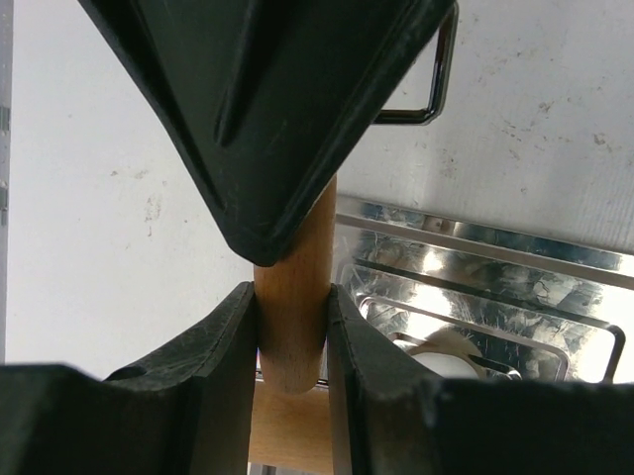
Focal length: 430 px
Tell me the distance from the viewpoint to the point at (539, 424). Spell it out.
Answer: three centimetres
Camera distance of the point at (439, 405)? Spell it out.
Answer: three centimetres
Pick the nearer of the point at (560, 307) and the point at (144, 316).
Answer: the point at (560, 307)
whether the point at (471, 45) is farther from the viewer than the point at (278, 59)
(Y/N)
Answer: Y
Work out how far the point at (471, 45) is from the point at (52, 232). Spell it out.
Answer: forty-two centimetres
From where this photo was taken, how far away is the point at (52, 232)? Spell it out.
Answer: forty-four centimetres
